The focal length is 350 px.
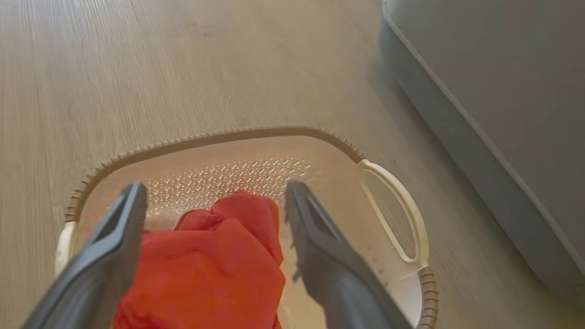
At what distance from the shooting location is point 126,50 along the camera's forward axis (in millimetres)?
565

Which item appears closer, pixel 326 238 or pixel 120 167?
pixel 326 238

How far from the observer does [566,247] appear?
1.531 ft

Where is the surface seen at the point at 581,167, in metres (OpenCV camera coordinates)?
(0.311, 0.002, 0.433)

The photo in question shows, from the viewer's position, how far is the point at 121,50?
562mm

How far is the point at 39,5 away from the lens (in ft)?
1.823

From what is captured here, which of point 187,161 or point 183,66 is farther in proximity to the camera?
point 183,66

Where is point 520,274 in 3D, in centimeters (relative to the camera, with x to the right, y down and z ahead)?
(32.7, 16.0, 57.6)

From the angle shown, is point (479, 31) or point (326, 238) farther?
point (479, 31)

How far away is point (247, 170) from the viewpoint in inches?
15.87

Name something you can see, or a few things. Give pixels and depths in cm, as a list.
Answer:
- clothing (201, 302): 32.5 cm
- grey seat (558, 81): 43.3 cm

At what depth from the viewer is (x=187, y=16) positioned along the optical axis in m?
0.655

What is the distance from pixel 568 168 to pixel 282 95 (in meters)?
0.390

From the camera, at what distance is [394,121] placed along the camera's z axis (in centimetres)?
66.6

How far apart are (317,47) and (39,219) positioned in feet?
1.889

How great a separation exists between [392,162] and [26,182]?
54.8 centimetres

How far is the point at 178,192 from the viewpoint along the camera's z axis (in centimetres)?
37.9

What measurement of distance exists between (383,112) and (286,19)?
282 millimetres
